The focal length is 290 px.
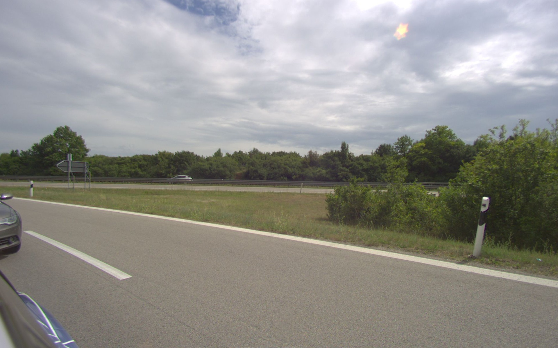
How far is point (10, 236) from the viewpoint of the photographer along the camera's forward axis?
16.8 feet

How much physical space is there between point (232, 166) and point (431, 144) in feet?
137

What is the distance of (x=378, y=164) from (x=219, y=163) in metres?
33.9

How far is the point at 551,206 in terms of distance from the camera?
334 inches

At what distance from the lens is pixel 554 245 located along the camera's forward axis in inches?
324

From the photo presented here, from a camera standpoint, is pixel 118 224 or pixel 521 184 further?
pixel 521 184

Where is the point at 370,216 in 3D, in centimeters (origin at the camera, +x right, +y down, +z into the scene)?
(460, 204, 1390)

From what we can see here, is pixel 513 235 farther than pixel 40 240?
Yes

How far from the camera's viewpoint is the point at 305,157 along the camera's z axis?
6371 centimetres

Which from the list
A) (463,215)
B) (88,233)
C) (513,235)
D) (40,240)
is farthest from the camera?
(463,215)

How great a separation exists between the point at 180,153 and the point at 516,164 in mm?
62303

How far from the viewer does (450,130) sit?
190ft

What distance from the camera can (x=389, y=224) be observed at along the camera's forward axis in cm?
1320

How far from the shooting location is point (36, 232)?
7756mm

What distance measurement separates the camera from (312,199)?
82.4ft

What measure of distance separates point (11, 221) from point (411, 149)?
206 feet

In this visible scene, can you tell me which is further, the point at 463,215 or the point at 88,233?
the point at 463,215

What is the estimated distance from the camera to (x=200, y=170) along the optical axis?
60.3 metres

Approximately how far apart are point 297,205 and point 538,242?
14.9 m

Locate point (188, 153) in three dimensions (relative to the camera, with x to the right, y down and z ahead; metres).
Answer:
(-19.60, -4.21, 65.59)

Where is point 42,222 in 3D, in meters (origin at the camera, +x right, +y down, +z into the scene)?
(-7.63, 1.57, 9.51)

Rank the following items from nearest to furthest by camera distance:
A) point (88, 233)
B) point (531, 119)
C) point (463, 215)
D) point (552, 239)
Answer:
point (88, 233), point (552, 239), point (463, 215), point (531, 119)

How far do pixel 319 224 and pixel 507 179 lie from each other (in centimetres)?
734
